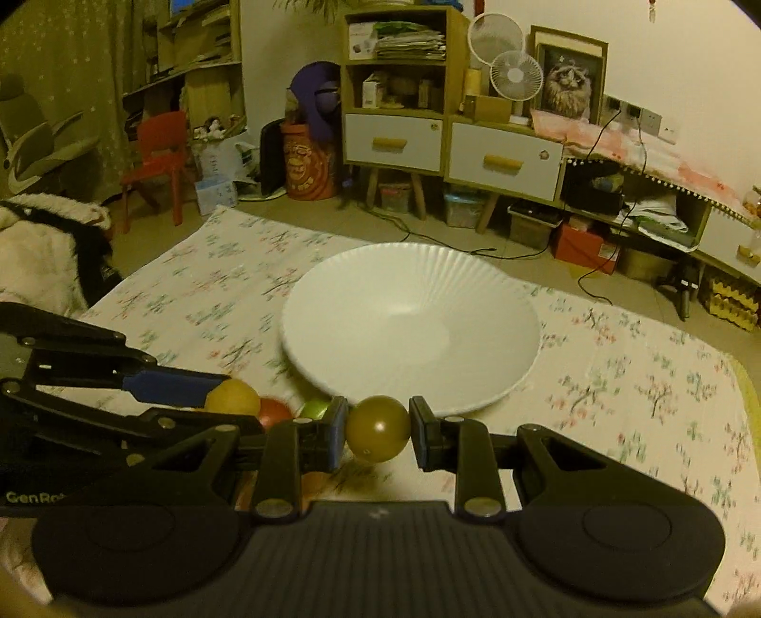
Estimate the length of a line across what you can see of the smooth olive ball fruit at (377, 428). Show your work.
Real size ≈ 2.8 cm
Edges: (377, 396), (377, 463)
Apparent size = 463 - 396 = 67 px
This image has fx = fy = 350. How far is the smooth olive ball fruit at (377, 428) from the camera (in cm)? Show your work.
Distance = focal length × real size / apparent size = 350 × 2.8 / 67 = 14.6 cm
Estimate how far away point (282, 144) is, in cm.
134.8
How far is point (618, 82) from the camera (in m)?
0.808
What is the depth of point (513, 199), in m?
1.125
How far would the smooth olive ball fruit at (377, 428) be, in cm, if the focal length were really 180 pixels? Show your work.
Distance = focal length × real size / apparent size = 180 × 2.8 / 67 = 7.5 cm
